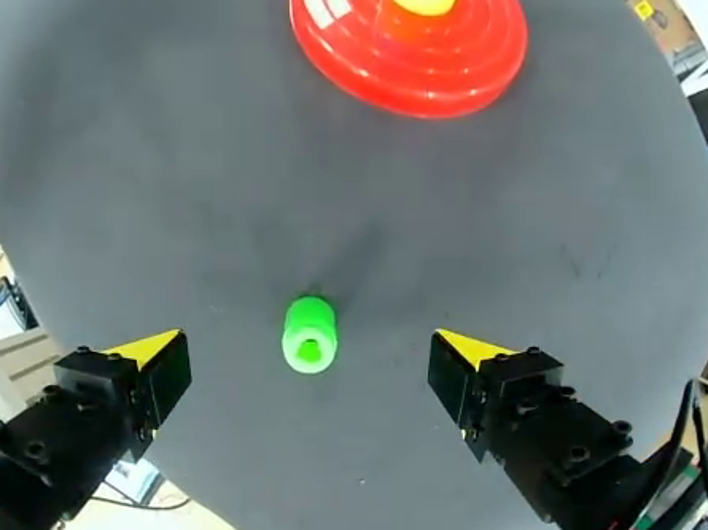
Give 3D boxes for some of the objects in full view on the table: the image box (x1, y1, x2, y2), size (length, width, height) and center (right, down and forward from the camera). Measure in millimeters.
- green cylinder: [282, 296, 337, 374]; [24, 24, 52]; [-21, 32, 166] mm

